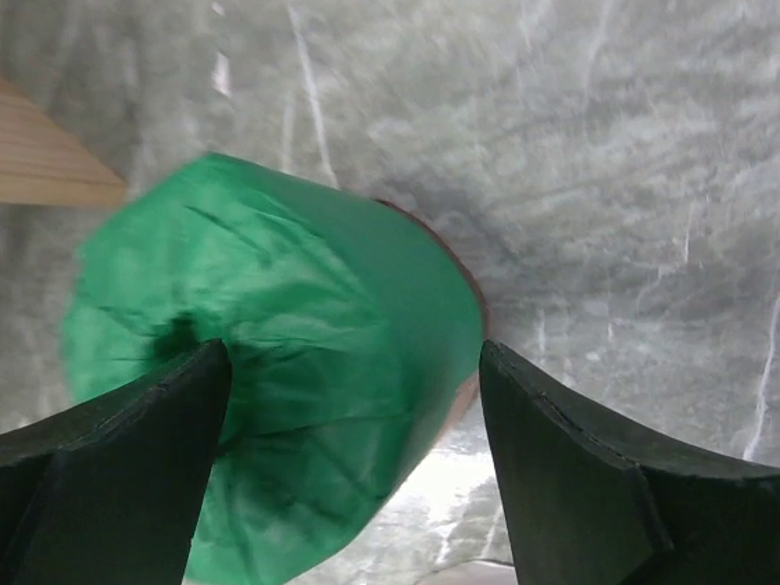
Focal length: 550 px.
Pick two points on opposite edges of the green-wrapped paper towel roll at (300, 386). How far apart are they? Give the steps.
Actual size ≈ 9.9 cm
Edge pixels: (169, 178), (378, 509)
Size in the image = √((378 - 169)² + (509 - 178)²) = 391 px
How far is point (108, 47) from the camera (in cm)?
28.8
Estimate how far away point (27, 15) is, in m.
0.31
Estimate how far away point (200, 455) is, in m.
0.12
